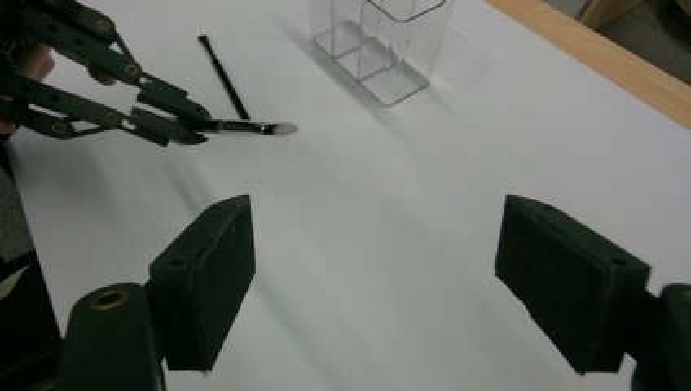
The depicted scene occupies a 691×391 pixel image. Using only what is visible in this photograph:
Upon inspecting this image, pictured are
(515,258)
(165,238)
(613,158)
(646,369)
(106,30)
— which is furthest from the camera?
(613,158)

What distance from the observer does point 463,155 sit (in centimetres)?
29.8

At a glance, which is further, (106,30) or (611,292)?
(106,30)

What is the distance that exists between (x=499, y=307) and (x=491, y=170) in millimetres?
112

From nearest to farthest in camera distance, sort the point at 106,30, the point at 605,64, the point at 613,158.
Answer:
the point at 106,30, the point at 613,158, the point at 605,64

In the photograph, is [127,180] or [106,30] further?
[127,180]

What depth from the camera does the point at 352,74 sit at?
339mm

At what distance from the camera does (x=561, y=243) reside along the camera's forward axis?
0.077 m

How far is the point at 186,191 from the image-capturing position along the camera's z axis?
0.275 metres

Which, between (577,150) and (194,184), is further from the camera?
(577,150)

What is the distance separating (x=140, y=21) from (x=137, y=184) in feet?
0.717

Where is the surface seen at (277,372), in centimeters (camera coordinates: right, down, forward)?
(-4.0, 10.6, 21.1)

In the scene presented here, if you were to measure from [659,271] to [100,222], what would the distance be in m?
0.405

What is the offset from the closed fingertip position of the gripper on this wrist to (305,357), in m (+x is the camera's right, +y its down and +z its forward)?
(-0.032, 0.090, 0.103)

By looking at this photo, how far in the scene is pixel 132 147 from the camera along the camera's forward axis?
29.5 centimetres

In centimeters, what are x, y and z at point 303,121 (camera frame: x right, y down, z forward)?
(-3.5, -6.7, 31.5)

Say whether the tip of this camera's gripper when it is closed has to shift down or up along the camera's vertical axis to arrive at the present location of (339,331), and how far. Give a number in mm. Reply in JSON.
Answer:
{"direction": "down", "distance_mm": 78}

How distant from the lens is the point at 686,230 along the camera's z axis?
10.45 inches

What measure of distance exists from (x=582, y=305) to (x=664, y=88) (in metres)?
0.438

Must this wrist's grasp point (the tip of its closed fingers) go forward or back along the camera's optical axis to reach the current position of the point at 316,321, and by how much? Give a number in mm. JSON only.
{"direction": "forward", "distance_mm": 114}

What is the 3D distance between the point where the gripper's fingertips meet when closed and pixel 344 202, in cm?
16.0

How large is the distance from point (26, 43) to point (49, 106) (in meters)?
0.039

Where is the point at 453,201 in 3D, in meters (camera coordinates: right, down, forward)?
(0.085, 0.004, 0.275)

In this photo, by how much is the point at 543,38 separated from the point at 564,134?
5.42 inches

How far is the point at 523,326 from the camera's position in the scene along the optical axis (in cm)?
22.7

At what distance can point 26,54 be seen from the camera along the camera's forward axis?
0.181 m

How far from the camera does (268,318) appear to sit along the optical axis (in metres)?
0.227
